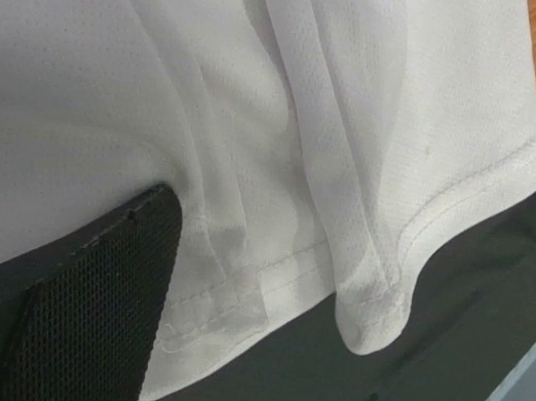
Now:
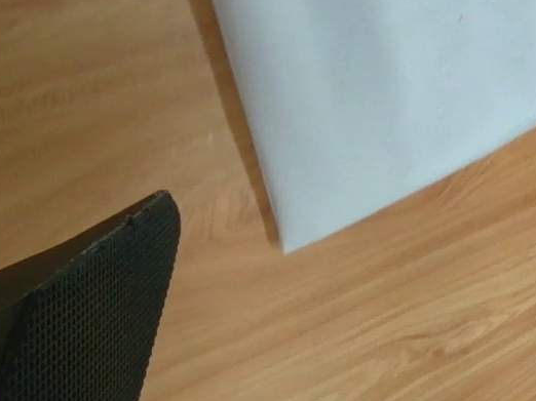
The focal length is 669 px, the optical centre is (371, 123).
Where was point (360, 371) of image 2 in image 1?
out of view
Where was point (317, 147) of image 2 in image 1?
out of view
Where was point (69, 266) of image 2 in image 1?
on the gripper
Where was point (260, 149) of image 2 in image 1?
out of view
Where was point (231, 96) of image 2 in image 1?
out of view
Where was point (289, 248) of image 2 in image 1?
out of view
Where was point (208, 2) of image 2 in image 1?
out of view
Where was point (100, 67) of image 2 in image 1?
out of view
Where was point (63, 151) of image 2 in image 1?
out of view
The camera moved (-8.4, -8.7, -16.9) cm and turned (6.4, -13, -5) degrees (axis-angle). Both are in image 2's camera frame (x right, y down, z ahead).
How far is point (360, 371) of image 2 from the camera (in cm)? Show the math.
In image 1: out of view, so can't triangulate
Depth by eye ≈ 27.8 cm
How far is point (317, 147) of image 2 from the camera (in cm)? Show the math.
In image 1: out of view, so can't triangulate
Depth by eye ≈ 23.5 cm
